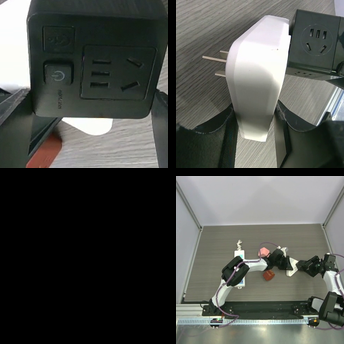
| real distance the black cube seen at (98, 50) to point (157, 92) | 36 millimeters |
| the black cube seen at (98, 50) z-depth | 121 millimeters |
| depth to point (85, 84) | 132 millimeters |
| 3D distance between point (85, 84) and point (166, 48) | 38 millimeters |
